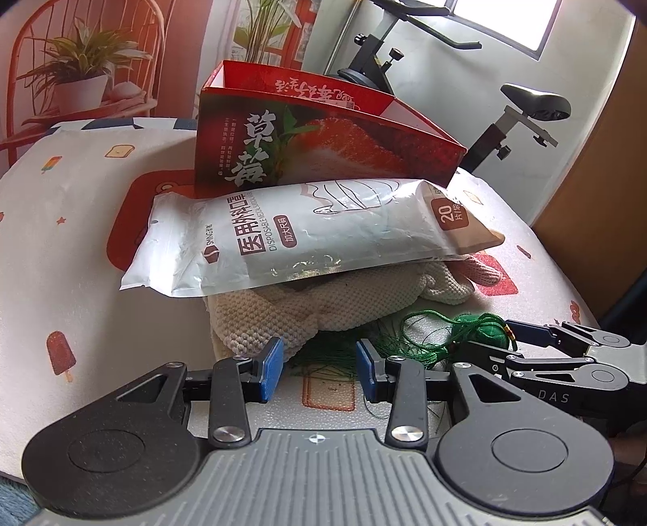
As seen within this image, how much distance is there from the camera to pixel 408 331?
0.262 meters

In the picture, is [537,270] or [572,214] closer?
[537,270]

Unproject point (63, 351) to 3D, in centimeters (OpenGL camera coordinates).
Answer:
(-18.5, -5.7, -15.6)

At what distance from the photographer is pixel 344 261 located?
7.59 inches

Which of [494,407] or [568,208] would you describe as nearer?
[494,407]

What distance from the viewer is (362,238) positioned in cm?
20.0

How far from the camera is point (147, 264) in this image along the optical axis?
15.4 cm

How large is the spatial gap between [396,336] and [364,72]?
1125mm

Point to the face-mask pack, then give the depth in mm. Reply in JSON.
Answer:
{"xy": [299, 235], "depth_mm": 188}

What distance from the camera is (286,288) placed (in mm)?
214

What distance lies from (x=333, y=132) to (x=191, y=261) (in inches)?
7.67

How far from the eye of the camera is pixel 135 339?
0.611 feet

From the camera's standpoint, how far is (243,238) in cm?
18.0

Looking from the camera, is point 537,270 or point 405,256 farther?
point 537,270

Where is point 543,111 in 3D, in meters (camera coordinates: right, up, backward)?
(0.648, 0.463, -0.591)

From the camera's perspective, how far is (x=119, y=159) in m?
0.332

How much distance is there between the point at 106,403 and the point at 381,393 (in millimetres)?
90

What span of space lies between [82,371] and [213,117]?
239 millimetres
